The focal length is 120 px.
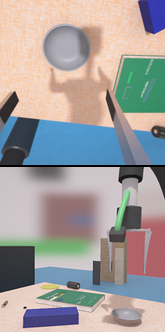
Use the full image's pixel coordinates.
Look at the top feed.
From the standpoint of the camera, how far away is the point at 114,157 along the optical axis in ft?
6.131

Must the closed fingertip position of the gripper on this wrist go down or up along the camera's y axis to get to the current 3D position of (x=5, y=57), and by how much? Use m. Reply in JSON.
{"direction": "up", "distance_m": 0.061}

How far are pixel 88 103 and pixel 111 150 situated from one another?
1768mm

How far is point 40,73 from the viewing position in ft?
0.824

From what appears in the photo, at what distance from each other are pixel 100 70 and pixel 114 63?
0.104 ft

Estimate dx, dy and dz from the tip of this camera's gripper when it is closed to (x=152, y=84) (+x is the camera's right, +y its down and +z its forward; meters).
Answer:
(0.172, -0.009, 0.146)

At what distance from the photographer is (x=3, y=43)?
21.3 cm

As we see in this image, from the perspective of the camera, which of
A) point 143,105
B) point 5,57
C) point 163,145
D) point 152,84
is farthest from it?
point 163,145

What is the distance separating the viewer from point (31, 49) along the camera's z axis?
0.731ft

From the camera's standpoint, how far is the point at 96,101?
0.306 meters

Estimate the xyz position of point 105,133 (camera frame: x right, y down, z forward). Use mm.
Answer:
(291, 644, 1502)

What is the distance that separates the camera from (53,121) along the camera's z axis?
1.325 m

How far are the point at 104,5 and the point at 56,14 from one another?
7.9 cm

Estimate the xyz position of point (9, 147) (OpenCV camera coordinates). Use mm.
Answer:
(-231, 207, 369)

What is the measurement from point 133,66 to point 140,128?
0.244 m

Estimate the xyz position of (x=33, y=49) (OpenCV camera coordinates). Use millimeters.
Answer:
(-94, -63, 222)

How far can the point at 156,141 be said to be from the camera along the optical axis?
1.662m

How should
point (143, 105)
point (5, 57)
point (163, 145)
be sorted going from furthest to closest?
1. point (163, 145)
2. point (143, 105)
3. point (5, 57)

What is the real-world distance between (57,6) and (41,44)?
0.070m

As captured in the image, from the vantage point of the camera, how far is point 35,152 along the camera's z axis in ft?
5.494

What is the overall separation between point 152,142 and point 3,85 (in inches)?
78.41

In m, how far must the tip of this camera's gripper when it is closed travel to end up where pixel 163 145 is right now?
2.198

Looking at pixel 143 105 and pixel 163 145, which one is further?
pixel 163 145

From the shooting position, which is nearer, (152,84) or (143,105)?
(152,84)

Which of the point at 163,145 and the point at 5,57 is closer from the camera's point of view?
the point at 5,57

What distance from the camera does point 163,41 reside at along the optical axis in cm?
23.0
